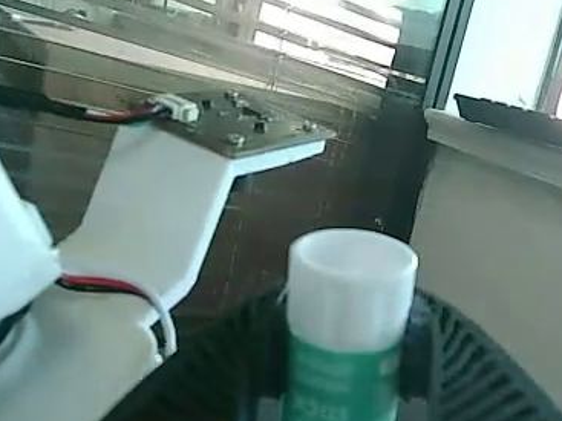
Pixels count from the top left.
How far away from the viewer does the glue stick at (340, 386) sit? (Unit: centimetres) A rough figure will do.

approx. 11 centimetres

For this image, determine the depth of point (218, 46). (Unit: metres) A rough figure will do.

approx. 0.64 metres

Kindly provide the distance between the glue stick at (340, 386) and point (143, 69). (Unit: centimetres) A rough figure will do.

approx. 55 centimetres

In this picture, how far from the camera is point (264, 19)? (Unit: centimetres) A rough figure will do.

approx. 65 centimetres

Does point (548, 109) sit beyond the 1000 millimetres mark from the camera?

no

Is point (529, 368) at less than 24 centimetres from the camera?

no

